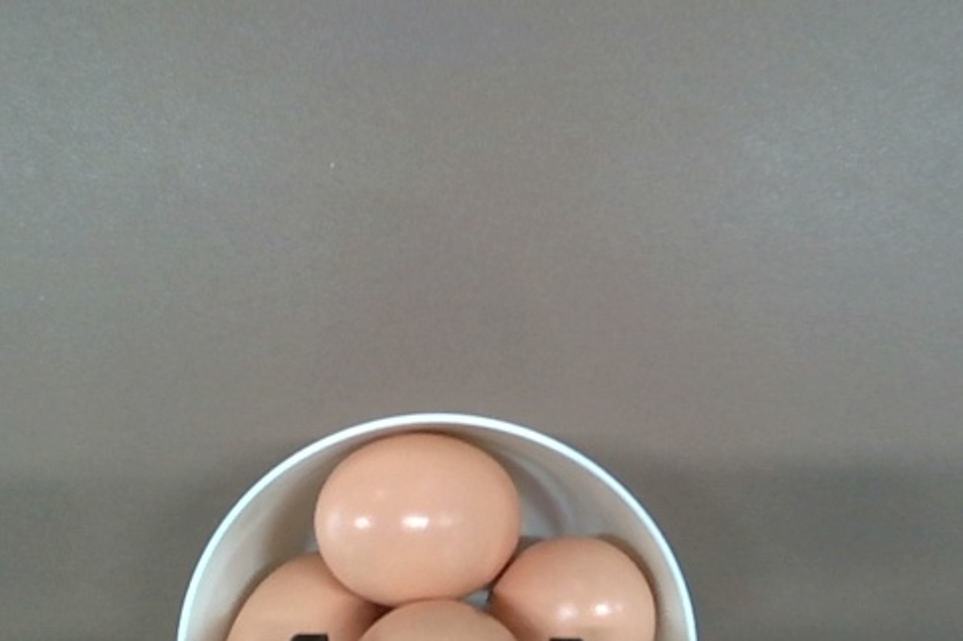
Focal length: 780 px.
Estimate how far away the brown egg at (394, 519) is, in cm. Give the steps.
Real size ≈ 4.7 cm
Endpoints: (317, 528), (517, 505)
Size in pixels = √((517 - 317)² + (528 - 505)²) = 201 px
Depth = focal length · real size / size in pixels = 780 · 4.7 / 201 = 18.2 cm
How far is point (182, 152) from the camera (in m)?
0.21
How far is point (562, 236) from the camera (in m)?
0.21
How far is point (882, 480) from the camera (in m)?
0.22
